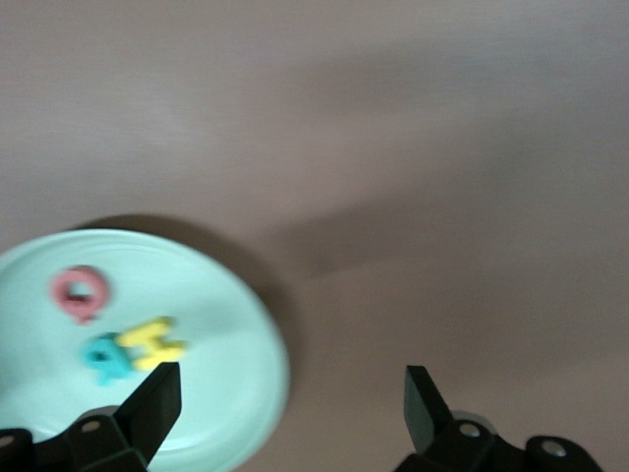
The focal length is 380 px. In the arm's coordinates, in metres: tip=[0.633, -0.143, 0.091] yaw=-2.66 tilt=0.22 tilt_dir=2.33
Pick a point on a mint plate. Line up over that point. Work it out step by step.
Mint plate: at (236, 394)
Where the gripper would land: (293, 290)
Offset right in the image ≈ -0.043 m
Offset up in the image ≈ -0.077 m
Image right, in the arm's axes = (cos(yaw), sin(yaw)) = (cos(-2.66), sin(-2.66)) = (-0.886, -0.463)
Image up, in the arm's axes = (-sin(yaw), cos(yaw)) = (0.463, -0.886)
Move = offset right × image right + offset up × image up = -0.043 × (-0.886, -0.463) + (-0.077) × (0.463, -0.886) = (0.002, 0.088) m
New position = tip + move = (0.633, -0.143) + (0.002, 0.088) = (0.635, -0.055) m
Distance to move = √(0.002² + 0.088²) = 0.088 m
Lined up to begin with (within 0.02 m)? 0.088 ≥ 0.02, so no
